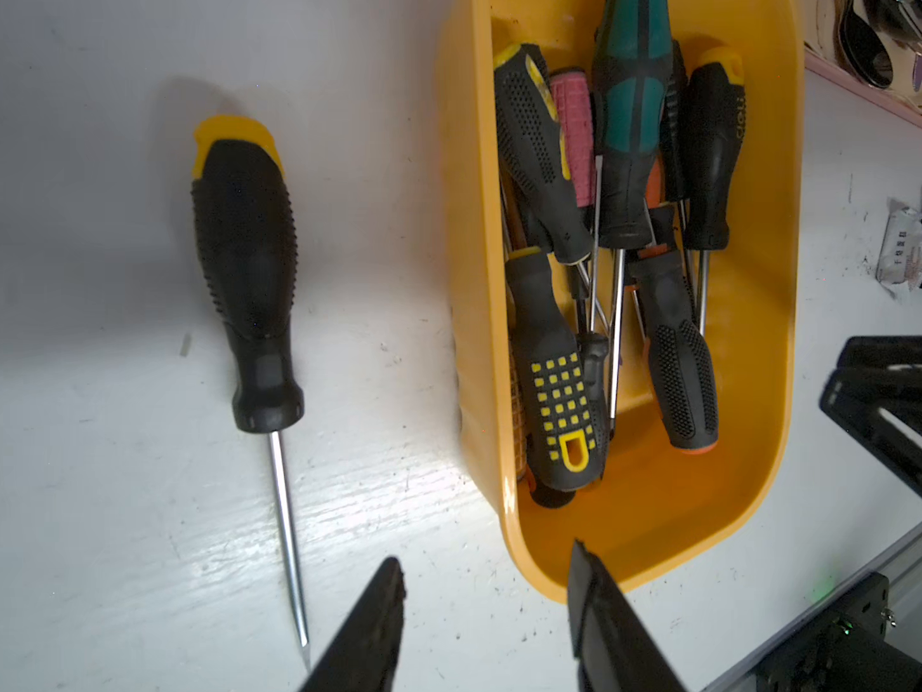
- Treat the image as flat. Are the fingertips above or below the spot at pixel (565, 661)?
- above
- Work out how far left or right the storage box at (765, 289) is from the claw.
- right 132 mm
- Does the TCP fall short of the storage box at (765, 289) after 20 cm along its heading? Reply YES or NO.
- NO
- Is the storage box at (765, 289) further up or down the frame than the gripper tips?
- up
